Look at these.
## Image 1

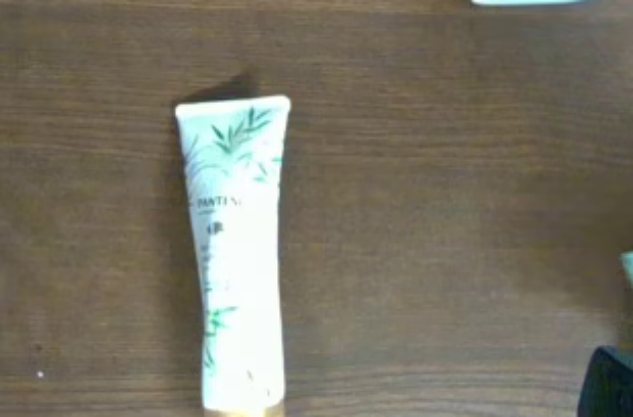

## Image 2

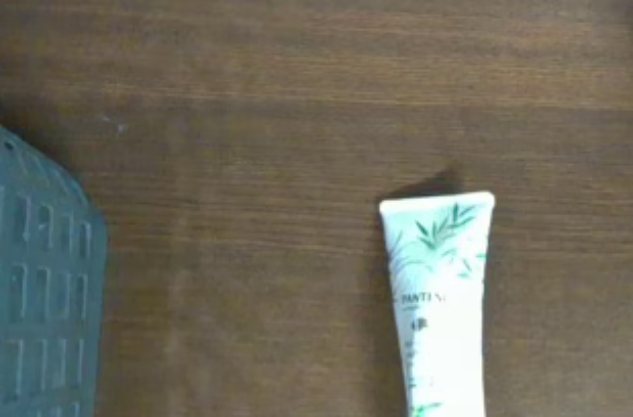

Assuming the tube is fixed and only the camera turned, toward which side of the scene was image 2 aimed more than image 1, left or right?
left
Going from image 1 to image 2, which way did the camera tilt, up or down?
up
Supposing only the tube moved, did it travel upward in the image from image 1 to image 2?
no
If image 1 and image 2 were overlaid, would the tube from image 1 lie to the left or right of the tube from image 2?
left
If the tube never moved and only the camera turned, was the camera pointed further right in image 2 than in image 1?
no
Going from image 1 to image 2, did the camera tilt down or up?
up
